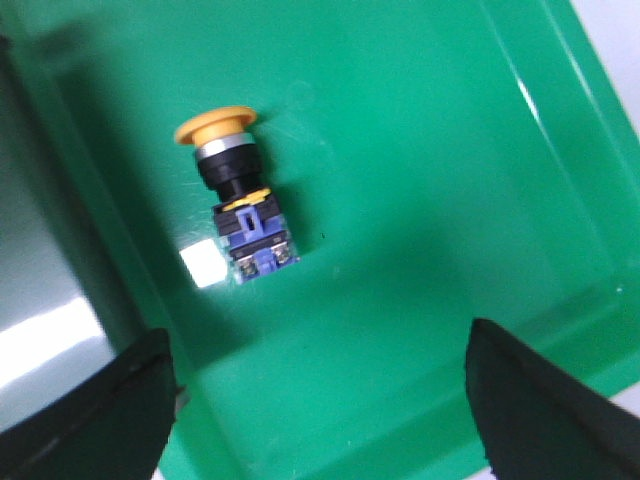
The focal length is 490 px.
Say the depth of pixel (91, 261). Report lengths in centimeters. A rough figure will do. 18 cm
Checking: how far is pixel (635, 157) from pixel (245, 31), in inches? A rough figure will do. 8 in
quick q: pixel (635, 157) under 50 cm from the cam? Yes
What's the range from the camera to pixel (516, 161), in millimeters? 262 mm
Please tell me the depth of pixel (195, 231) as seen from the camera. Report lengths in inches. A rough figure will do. 10 in
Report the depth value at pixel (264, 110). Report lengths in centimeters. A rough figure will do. 25 cm
